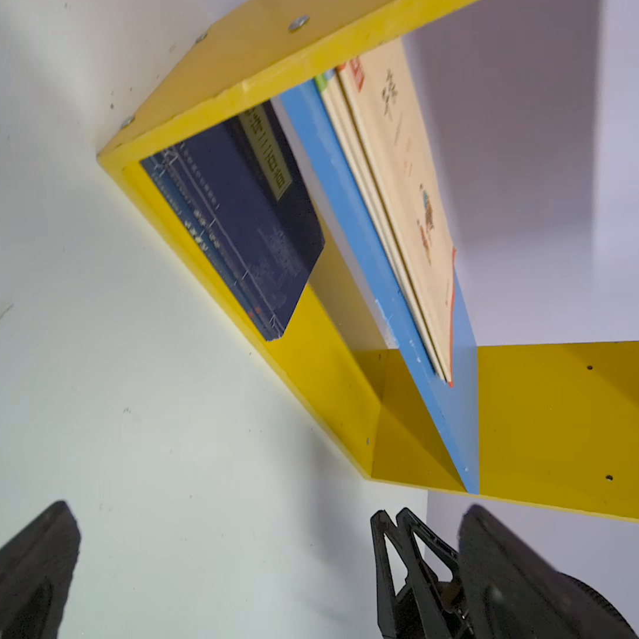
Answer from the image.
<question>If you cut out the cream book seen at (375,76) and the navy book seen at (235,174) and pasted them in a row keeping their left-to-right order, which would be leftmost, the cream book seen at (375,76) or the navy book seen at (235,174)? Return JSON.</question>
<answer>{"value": "the navy book"}</answer>
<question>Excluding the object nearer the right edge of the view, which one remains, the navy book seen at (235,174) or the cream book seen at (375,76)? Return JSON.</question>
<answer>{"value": "the navy book"}</answer>
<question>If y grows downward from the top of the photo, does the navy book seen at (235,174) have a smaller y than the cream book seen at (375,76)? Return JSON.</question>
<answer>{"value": "no"}</answer>
